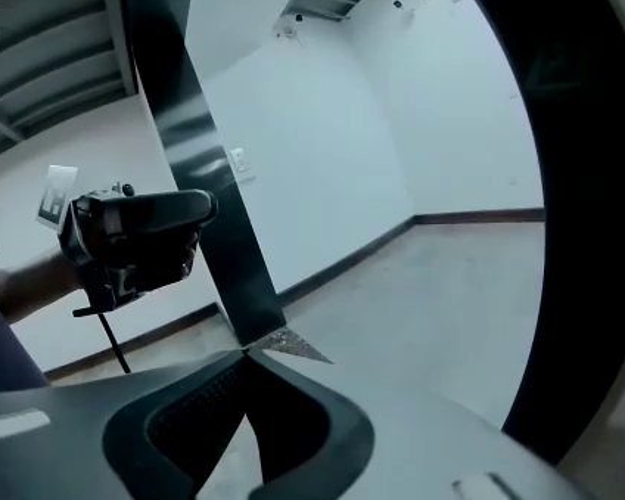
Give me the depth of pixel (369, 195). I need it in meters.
2.83 metres
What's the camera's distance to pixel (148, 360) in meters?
1.68 metres
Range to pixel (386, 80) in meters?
2.73 metres
